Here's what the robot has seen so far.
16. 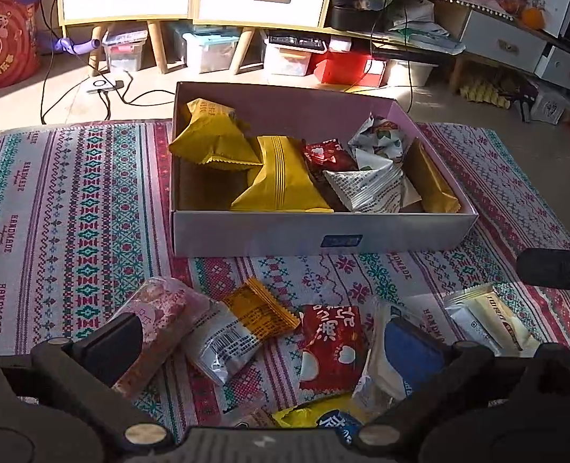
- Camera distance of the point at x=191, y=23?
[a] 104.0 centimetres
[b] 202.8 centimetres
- [a]
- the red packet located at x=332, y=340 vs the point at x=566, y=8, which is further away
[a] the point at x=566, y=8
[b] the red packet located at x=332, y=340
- [a]
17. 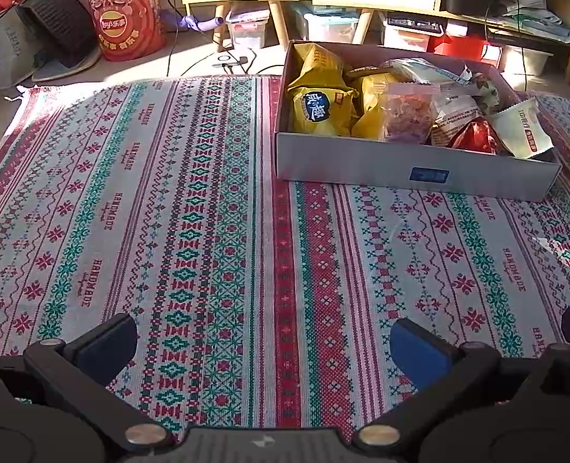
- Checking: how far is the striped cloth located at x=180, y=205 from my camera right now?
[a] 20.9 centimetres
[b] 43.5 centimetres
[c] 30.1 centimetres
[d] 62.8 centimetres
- [c]
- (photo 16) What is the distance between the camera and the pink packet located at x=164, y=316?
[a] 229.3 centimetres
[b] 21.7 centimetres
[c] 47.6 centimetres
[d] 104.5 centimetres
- [b]
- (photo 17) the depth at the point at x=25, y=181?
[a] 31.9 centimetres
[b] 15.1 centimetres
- [a]
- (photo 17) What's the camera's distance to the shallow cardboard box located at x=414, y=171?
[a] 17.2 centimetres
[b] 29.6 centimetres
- [b]
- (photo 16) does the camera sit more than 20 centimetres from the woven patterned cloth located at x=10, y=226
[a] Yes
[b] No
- [a]
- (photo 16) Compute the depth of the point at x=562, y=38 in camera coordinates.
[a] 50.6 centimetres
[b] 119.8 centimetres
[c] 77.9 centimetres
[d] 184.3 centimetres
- [b]
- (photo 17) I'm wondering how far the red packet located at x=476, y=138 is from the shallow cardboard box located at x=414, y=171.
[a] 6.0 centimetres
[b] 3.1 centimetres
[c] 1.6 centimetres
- [a]
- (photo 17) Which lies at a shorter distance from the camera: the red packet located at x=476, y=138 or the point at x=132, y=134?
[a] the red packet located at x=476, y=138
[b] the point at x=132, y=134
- [a]
